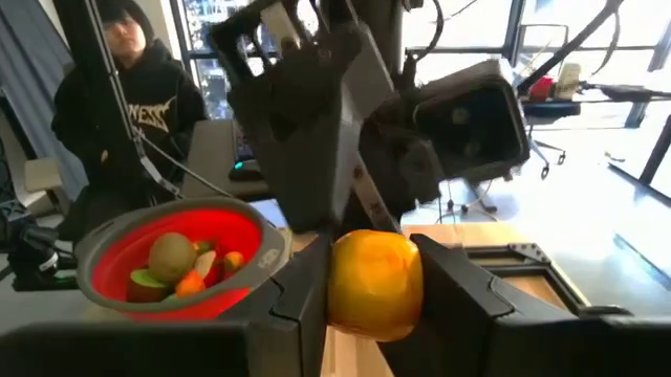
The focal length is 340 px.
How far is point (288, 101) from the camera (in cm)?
12.1
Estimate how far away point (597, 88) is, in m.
2.14
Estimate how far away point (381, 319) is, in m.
0.08
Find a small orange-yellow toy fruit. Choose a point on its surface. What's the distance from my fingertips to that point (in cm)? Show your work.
Where the fingertips would meet: pixel (374, 246), depth ≈ 10.9 cm
Small orange-yellow toy fruit: pixel (375, 283), depth ≈ 8.3 cm
Forward = object depth − fingertip depth = 8.3 − 10.9 = -2.6 cm
Right of the fingertips ≈ -0.2 cm
Down from the fingertips ≈ 0.5 cm
Distance = √(forward² + right² + down²) = √((-2.6)² + (-0.2)² + 0.5²) = 2.7 cm
